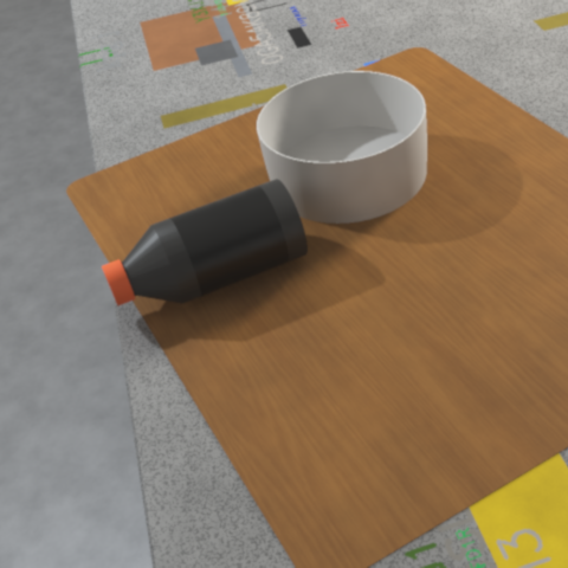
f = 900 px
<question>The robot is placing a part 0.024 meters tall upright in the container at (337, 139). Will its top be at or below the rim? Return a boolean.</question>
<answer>true</answer>
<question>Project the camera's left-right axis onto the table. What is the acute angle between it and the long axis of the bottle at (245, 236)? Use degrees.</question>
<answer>22</answer>
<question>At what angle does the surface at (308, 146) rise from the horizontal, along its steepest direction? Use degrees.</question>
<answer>1</answer>
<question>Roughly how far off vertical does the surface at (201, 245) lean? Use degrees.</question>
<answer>45</answer>
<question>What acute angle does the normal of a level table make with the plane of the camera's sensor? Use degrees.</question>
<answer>41</answer>
